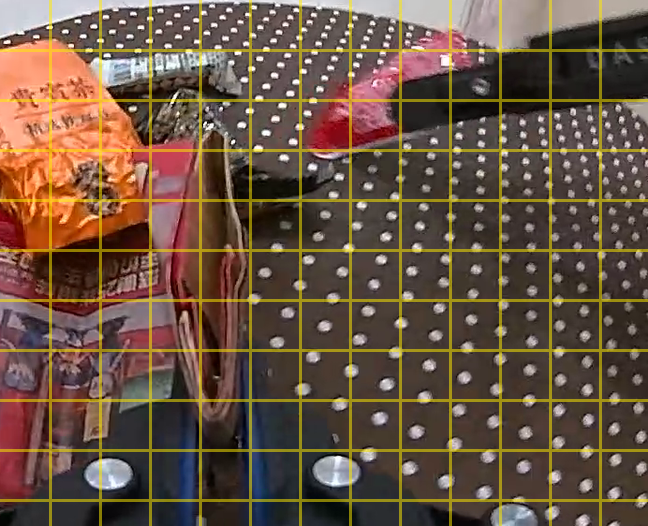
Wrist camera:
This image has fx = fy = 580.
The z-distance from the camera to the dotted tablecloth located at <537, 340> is seven inches.
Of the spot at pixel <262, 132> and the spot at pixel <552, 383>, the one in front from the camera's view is the spot at pixel <552, 383>.
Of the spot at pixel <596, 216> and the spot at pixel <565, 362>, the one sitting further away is the spot at pixel <596, 216>.
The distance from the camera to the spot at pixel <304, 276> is seven inches.
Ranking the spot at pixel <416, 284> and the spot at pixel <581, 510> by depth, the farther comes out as the spot at pixel <416, 284>.
